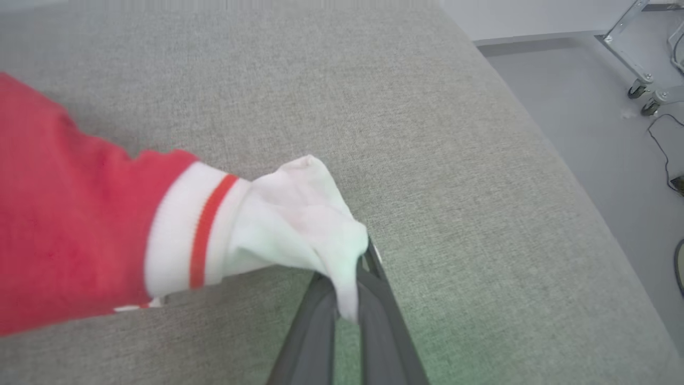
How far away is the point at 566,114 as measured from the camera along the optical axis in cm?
71.9

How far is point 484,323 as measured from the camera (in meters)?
0.125

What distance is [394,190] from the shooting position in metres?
0.148

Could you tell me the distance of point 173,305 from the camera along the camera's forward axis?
11.4 centimetres

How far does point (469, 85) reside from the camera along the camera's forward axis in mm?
203

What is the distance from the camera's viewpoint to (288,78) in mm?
175

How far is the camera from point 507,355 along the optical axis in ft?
0.396

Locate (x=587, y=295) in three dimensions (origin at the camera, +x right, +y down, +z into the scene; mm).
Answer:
(138, 58, 141)

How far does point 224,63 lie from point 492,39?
2.664 ft

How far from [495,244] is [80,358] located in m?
0.203

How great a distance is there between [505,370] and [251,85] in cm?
20.7

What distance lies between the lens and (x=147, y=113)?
0.493 feet

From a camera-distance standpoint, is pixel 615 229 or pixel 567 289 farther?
pixel 615 229

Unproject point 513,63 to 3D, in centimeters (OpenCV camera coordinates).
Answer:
(53.7, -39.7, 79.6)

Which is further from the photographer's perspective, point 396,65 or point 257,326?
point 396,65

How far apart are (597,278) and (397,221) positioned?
0.411 ft

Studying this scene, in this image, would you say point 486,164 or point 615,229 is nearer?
point 486,164
